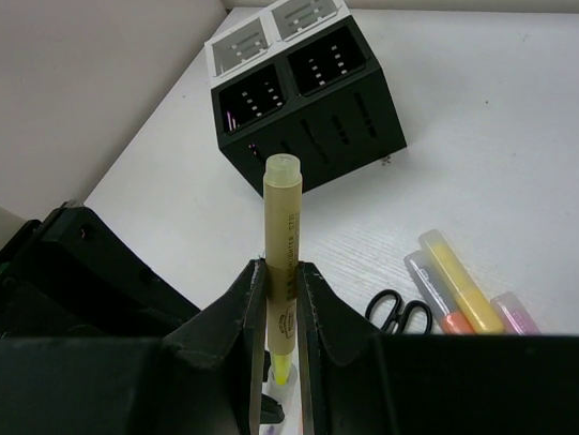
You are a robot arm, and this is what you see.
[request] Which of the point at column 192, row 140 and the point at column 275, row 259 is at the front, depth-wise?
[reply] The point at column 275, row 259
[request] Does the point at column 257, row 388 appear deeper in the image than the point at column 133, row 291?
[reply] No
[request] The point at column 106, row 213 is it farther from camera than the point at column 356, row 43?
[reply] Yes
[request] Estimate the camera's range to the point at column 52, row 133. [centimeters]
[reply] 69.0 cm
